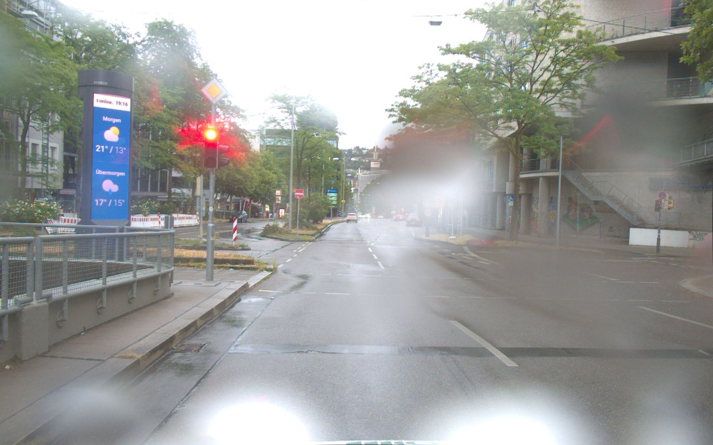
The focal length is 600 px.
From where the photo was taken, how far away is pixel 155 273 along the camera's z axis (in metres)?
9.15

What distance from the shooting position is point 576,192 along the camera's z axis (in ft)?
146

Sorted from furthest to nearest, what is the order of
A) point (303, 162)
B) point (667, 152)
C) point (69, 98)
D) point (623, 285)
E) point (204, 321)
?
point (303, 162) > point (667, 152) > point (69, 98) > point (623, 285) > point (204, 321)

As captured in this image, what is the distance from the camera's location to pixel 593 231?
43071mm

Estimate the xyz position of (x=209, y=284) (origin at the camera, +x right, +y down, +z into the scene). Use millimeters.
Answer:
(-3053, 1242, 11966)

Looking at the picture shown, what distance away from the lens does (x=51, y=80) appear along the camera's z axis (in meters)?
29.7

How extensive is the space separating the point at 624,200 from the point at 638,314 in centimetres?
3354

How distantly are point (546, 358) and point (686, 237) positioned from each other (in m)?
34.1

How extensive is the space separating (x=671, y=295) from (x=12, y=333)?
12.7 m

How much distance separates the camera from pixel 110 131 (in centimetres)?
1647

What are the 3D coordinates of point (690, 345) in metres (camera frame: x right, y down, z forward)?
(4.24, 1.56, 7.73)

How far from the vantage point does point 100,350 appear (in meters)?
6.24

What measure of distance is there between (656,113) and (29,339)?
4362 cm

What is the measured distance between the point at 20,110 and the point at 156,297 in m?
33.3

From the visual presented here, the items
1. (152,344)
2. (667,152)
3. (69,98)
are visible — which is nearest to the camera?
(152,344)

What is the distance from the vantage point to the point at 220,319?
9.31m

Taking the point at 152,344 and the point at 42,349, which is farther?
the point at 152,344

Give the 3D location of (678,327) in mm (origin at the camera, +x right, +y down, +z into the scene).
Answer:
(4823, 1583, 9158)

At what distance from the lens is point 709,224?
37.6 meters

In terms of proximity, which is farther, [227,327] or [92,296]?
[227,327]

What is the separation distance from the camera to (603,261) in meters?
24.7

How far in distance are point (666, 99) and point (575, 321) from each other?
110ft

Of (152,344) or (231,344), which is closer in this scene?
(152,344)
